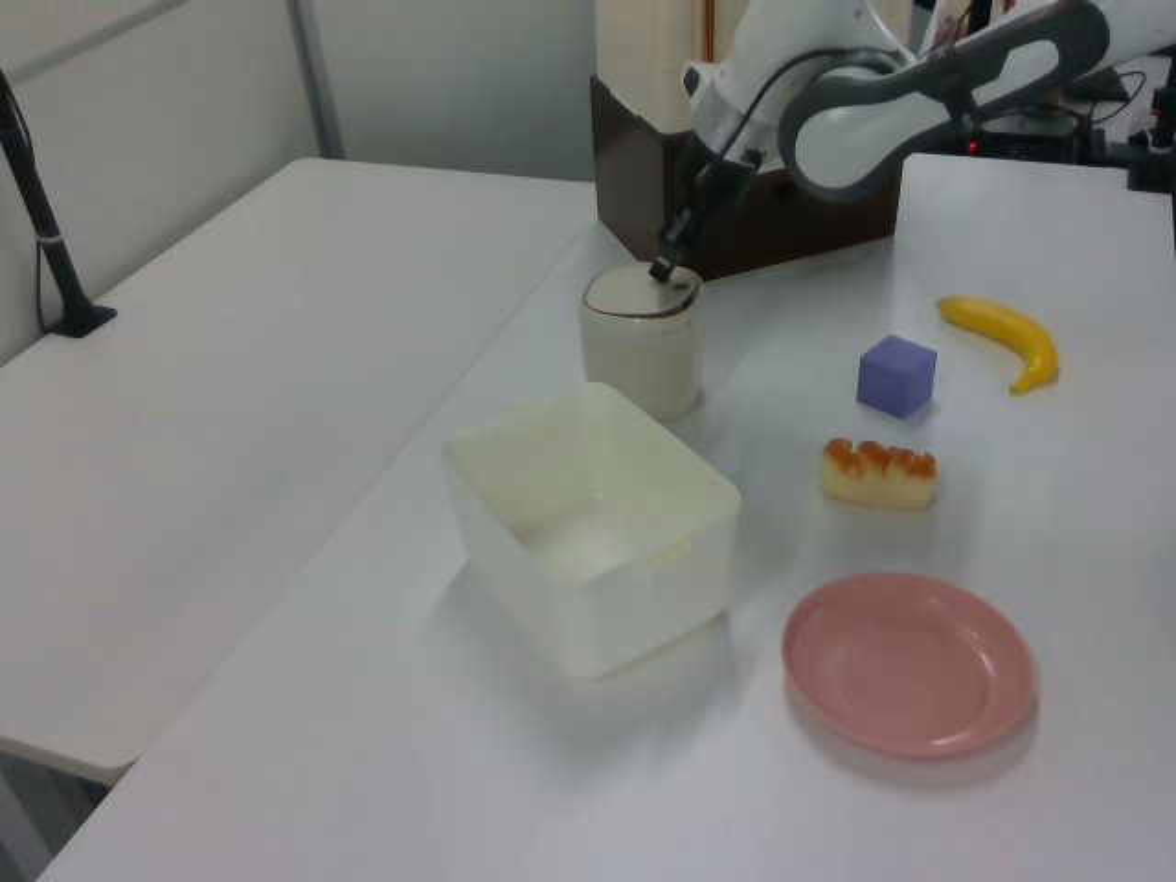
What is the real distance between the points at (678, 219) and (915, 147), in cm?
27.2
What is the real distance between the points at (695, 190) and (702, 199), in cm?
1.2
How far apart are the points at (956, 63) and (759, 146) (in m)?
0.219
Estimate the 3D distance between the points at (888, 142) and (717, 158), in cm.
22.4
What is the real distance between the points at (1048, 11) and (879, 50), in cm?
16.4
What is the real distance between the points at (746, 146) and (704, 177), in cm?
5.7
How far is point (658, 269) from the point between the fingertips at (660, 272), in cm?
1.7
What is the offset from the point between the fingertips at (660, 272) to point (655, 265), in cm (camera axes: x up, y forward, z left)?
0.5, -2.0, 0.7
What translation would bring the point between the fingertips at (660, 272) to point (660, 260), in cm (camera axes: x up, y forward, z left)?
1.0, -2.7, 0.2
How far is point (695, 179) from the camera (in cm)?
108.6
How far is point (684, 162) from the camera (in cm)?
109.4
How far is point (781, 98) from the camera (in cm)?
100.4
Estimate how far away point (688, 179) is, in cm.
109.2
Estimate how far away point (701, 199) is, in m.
1.095
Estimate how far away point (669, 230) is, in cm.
110.8
